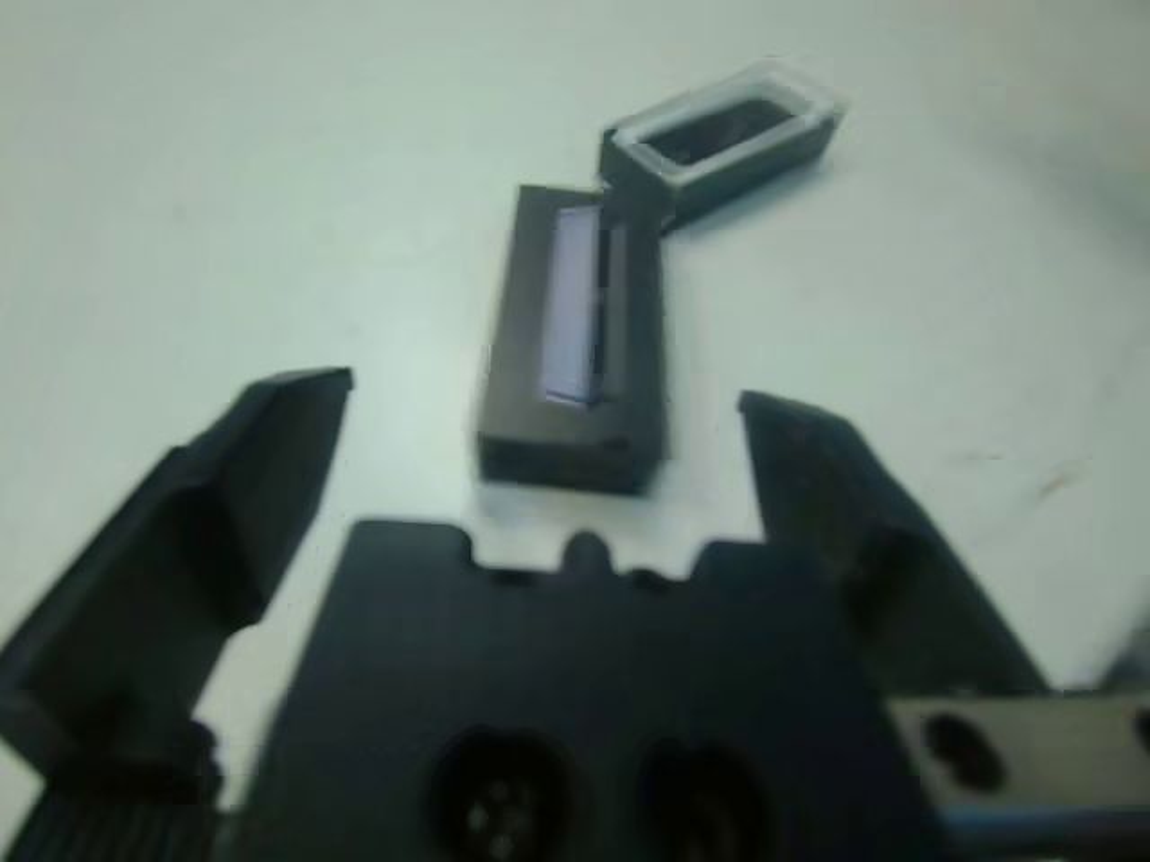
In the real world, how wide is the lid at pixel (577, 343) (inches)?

1.9 inches

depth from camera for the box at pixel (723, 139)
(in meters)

0.222 meters

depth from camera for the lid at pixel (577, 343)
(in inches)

6.2 inches

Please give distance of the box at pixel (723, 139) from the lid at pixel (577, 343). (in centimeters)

13.3 centimeters

